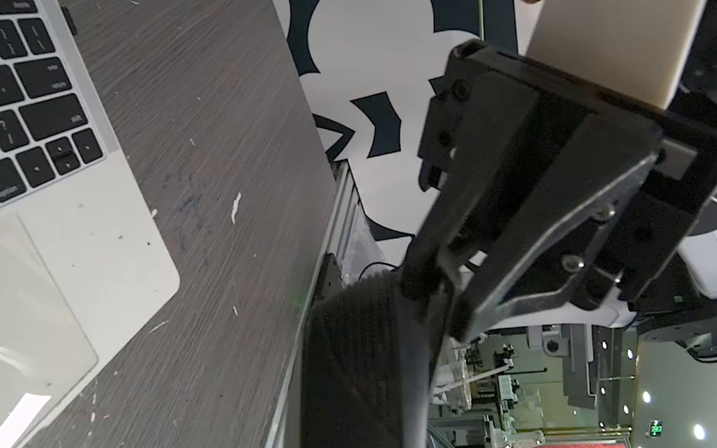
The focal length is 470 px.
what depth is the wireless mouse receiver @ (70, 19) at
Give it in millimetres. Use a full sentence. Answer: The distance between the lens and the wireless mouse receiver @ (70, 19) is 275 mm.
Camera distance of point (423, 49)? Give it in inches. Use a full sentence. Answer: The z-distance from the camera to point (423, 49) is 27.9 in.
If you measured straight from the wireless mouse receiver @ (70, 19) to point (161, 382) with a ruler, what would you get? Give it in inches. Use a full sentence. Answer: The segment joining the wireless mouse receiver @ (70, 19) and point (161, 382) has a length of 8.4 in.
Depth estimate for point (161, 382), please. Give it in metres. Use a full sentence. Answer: Relative to the camera, point (161, 382) sits at a depth of 0.297 m.
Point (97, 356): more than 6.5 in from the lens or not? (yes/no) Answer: Yes
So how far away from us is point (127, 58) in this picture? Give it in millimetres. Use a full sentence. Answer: Seen from the camera, point (127, 58) lies at a depth of 322 mm.
